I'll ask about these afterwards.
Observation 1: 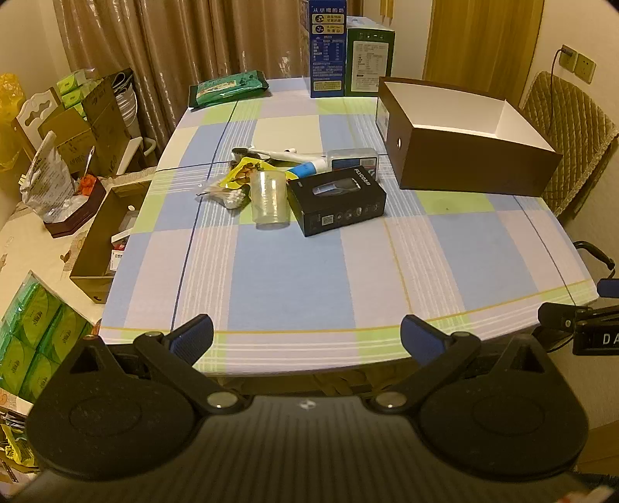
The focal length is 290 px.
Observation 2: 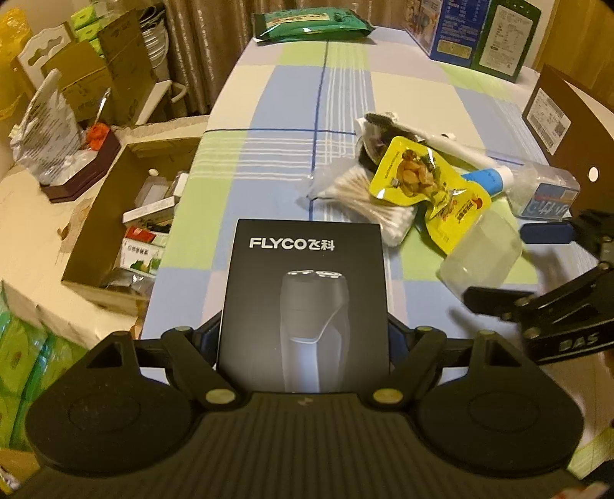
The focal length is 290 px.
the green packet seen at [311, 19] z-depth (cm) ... 39.8
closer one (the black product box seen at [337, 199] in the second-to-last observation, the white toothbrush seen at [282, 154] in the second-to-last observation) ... black product box
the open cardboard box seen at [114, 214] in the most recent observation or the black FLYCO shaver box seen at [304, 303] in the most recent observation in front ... black FLYCO shaver box
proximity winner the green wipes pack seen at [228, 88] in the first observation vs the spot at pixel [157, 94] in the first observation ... green wipes pack seen at [228, 88] in the first observation
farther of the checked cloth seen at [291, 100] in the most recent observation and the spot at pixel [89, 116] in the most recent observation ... spot at pixel [89, 116] in the most recent observation
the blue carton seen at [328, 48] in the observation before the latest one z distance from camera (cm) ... 58.6
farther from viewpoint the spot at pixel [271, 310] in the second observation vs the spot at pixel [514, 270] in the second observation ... spot at pixel [514, 270] in the second observation
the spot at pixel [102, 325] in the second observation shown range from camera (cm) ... 43.7
